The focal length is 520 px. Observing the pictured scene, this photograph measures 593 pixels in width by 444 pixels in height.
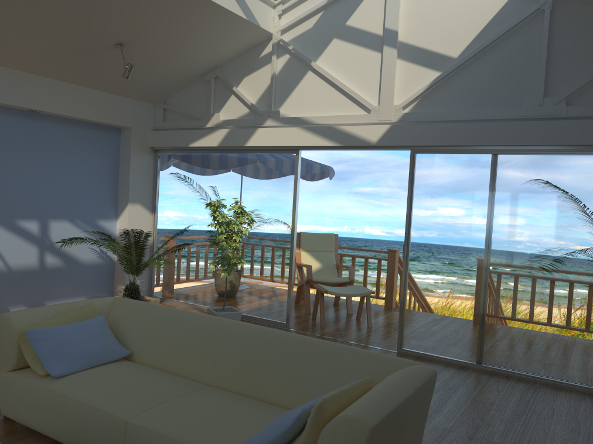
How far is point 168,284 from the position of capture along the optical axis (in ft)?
22.0

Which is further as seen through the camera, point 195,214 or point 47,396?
point 195,214

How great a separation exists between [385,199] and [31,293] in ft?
25.9

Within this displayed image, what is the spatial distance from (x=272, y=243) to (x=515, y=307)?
2.62 m

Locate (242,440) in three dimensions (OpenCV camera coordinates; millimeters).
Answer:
(-235, 959, 2277)

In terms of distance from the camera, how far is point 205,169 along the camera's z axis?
6.37 meters

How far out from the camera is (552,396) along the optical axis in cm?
408

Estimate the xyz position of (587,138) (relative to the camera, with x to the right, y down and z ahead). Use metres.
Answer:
(2.32, -0.67, 4.14)

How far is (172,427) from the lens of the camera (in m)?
2.39

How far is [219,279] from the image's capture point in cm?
627

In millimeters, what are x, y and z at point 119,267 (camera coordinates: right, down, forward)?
(-2245, 571, 6577)

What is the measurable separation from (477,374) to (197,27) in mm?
4253

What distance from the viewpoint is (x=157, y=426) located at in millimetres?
2404

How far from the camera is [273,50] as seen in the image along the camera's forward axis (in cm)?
574

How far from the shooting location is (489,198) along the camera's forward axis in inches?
181

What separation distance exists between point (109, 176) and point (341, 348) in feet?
15.2

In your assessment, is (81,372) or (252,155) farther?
(252,155)

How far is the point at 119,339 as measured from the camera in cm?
343

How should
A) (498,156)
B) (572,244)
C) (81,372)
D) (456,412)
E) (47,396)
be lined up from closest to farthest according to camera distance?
(47,396), (81,372), (456,412), (572,244), (498,156)

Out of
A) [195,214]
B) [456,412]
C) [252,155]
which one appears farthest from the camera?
[195,214]

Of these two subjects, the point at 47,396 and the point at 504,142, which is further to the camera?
the point at 504,142

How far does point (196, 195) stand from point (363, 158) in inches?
242

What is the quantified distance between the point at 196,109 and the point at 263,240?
6.17 ft
